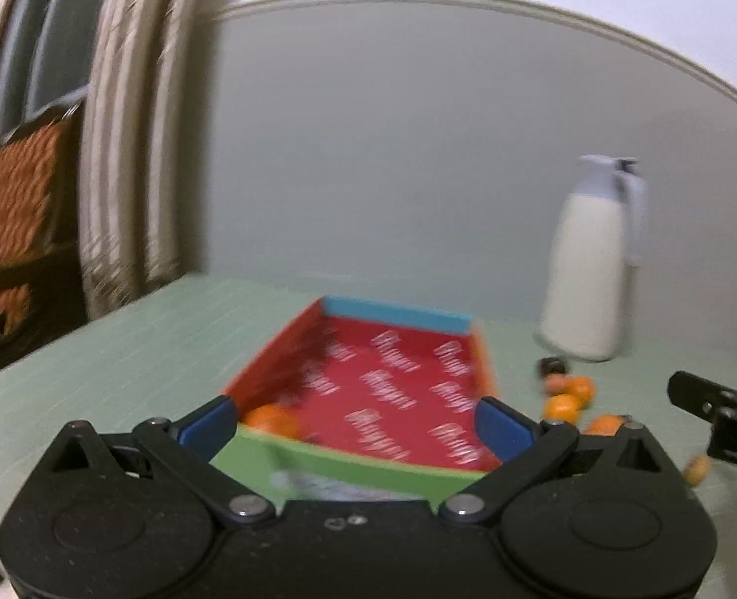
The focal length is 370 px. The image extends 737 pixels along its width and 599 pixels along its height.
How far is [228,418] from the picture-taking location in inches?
4.73

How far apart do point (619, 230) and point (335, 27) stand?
540 millimetres

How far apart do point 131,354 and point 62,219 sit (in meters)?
0.481

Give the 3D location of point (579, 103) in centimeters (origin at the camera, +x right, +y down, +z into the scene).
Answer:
(33.9, -31.7, 45.6)

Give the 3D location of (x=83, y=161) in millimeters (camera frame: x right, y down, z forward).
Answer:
(-535, -267, 503)

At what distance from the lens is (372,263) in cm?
60.1

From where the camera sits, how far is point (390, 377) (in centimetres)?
34.9

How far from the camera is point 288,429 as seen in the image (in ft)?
0.701

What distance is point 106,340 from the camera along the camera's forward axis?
351mm

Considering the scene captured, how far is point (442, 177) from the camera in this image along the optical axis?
1.777ft

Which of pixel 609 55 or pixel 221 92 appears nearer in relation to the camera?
pixel 609 55

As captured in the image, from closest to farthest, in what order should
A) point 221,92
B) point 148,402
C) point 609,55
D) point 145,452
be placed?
point 145,452 < point 148,402 < point 609,55 < point 221,92

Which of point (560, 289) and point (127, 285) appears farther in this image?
point (127, 285)

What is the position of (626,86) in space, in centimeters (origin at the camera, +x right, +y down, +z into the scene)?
(43.3, -36.0, 42.3)

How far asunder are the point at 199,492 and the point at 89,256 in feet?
2.266

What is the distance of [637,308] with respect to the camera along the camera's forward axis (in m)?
0.517

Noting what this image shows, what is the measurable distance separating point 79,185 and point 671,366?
3.581ft

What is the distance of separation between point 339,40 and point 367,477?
631mm

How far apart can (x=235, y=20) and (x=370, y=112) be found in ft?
1.161

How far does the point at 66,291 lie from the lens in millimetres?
556

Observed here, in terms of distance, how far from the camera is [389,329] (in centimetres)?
38.1

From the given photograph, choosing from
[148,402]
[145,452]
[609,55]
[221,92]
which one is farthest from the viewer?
[221,92]

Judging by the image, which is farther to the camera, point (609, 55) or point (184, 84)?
point (184, 84)
